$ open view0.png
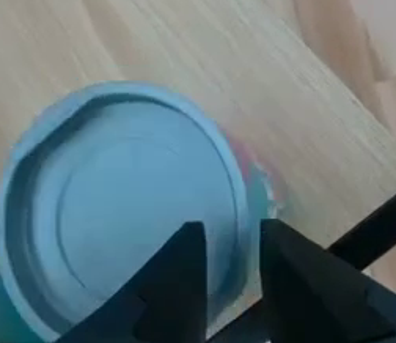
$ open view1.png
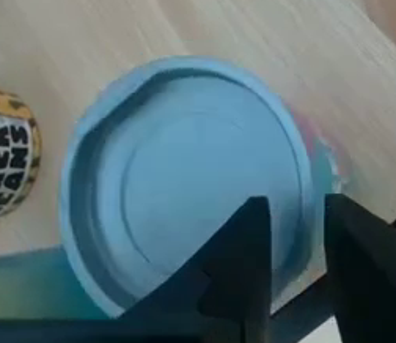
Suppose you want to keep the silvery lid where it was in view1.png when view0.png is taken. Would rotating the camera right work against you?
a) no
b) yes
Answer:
b) yes
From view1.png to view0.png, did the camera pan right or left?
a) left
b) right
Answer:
b) right
